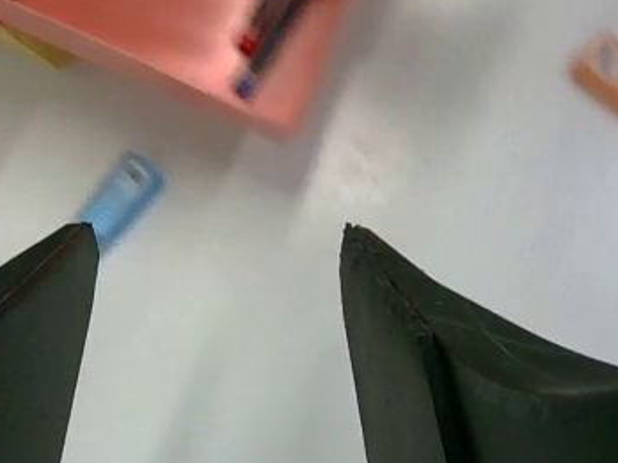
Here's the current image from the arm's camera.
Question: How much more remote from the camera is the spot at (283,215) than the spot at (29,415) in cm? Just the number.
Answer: 27.5

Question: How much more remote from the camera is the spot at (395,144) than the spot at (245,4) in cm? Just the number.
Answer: 6.0

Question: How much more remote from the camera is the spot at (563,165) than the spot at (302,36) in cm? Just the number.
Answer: 5.5

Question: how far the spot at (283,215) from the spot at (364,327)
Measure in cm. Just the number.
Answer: 25.7

